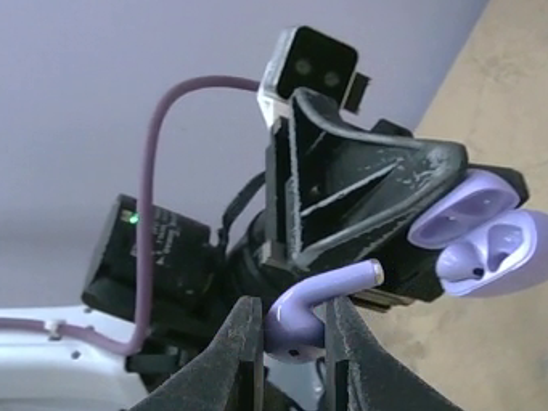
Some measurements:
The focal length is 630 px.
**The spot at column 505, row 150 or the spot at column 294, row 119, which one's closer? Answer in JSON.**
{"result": "spot at column 294, row 119"}

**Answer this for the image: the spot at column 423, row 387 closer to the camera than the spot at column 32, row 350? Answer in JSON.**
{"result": true}

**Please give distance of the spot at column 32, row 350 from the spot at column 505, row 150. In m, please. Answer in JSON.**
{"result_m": 0.381}

